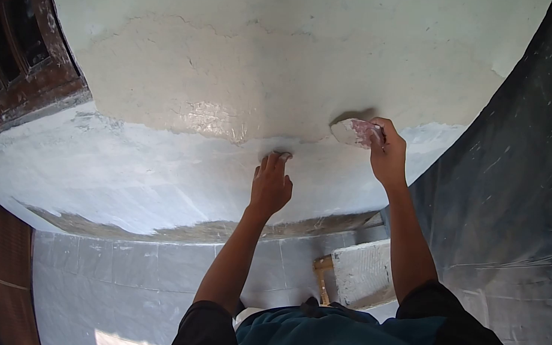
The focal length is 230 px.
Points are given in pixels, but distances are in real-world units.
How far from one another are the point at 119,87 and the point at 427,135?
0.690 meters

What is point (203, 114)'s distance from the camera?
0.387m

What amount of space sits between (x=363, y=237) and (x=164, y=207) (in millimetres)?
1184

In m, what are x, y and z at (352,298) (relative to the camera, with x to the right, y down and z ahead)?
(0.290, 0.507, 0.779)

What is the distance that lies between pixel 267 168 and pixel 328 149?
14.7cm

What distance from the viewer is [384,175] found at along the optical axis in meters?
0.368

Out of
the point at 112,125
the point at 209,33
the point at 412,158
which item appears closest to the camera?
the point at 209,33

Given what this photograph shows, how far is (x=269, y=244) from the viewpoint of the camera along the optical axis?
4.439 ft

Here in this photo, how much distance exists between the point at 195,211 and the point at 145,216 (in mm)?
270

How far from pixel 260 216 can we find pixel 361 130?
25.7 cm

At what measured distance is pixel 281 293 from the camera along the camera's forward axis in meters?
1.191

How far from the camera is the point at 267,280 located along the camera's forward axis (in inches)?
49.04

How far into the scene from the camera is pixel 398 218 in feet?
1.209

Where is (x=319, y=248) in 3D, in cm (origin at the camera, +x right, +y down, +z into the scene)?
(26.3, 47.4, 135.0)

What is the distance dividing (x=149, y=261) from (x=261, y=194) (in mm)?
1267

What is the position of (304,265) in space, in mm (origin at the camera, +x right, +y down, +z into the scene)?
(163, 561, 1294)

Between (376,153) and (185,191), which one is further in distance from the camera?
(185,191)

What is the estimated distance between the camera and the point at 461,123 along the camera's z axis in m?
0.457

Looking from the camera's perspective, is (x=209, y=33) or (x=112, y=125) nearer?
(x=209, y=33)

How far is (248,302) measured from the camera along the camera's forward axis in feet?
3.787

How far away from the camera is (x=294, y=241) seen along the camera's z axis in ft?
4.501

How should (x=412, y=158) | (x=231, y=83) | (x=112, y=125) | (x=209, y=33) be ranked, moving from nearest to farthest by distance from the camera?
(x=209, y=33) → (x=231, y=83) → (x=112, y=125) → (x=412, y=158)
